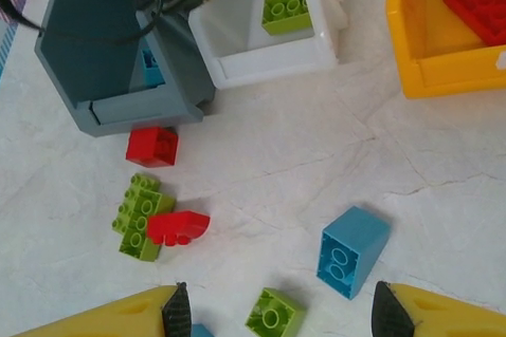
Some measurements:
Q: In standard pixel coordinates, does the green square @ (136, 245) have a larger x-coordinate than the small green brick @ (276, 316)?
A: no
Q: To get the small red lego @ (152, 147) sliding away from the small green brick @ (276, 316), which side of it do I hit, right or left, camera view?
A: right
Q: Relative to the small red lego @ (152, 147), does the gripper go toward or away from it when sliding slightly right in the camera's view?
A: away from
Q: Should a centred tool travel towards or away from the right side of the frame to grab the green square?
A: away from
